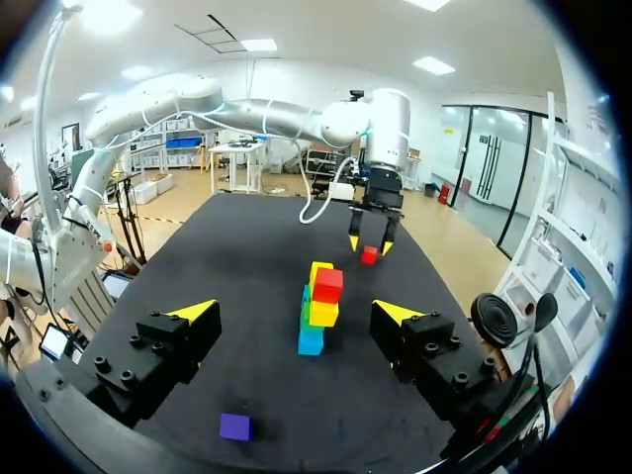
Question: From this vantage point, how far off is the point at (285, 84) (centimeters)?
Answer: 336.9 cm

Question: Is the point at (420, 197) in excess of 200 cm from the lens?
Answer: yes

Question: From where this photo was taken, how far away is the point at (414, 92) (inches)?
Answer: 136.7 in

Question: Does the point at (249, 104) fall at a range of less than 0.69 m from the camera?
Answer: yes

